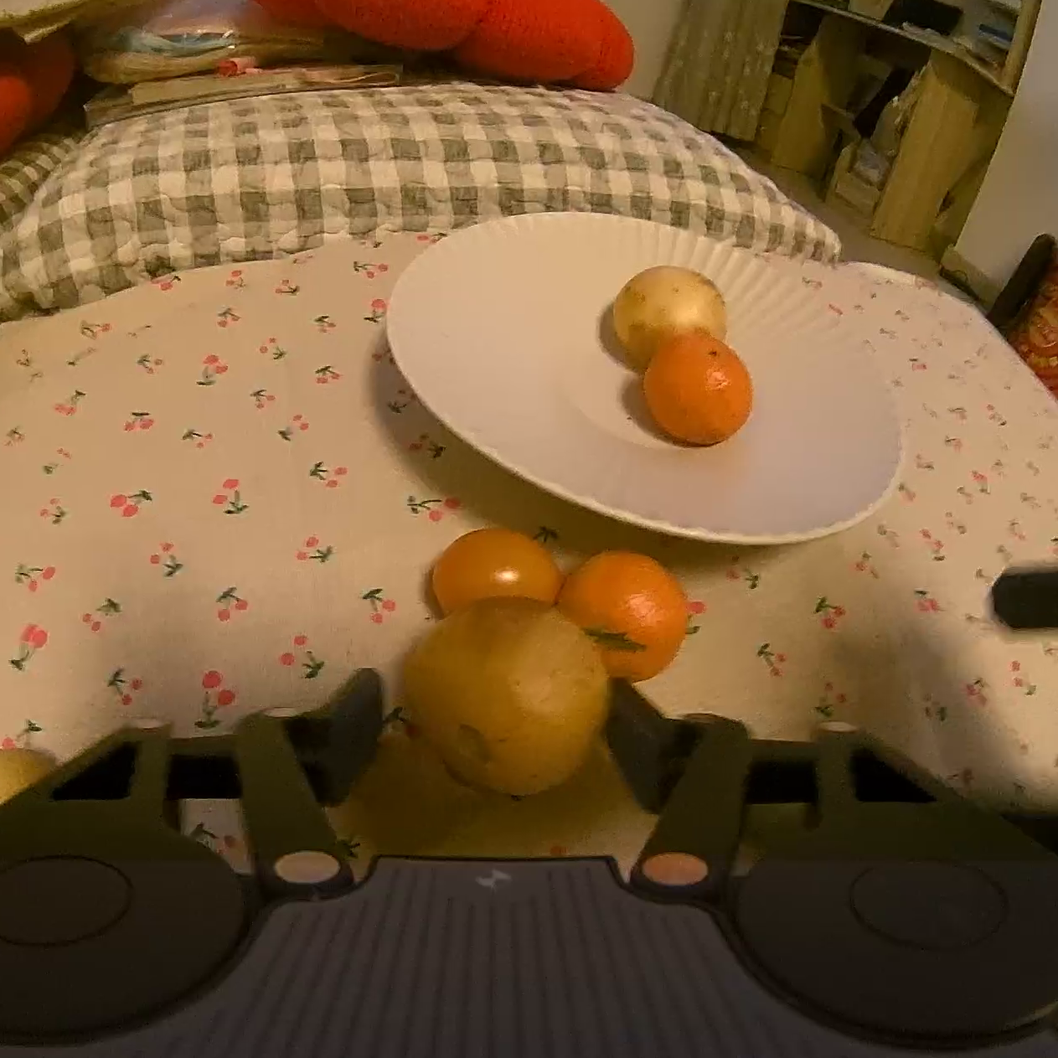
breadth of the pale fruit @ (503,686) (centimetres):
4
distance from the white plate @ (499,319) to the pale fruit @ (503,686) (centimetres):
17
